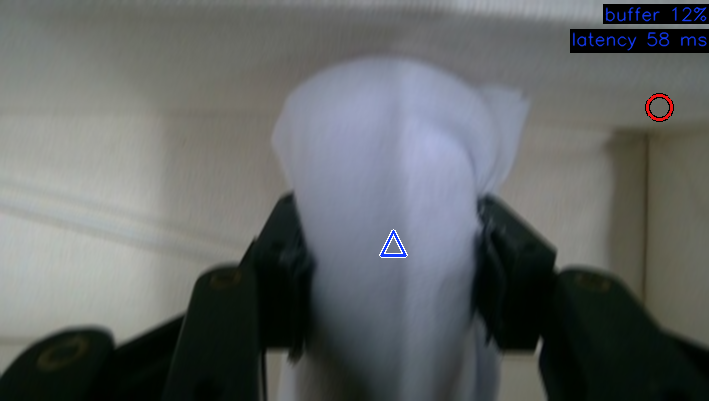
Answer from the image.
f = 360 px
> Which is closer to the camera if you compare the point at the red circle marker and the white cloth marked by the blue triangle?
white cloth marked by the blue triangle
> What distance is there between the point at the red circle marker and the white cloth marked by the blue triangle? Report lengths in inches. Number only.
3.5
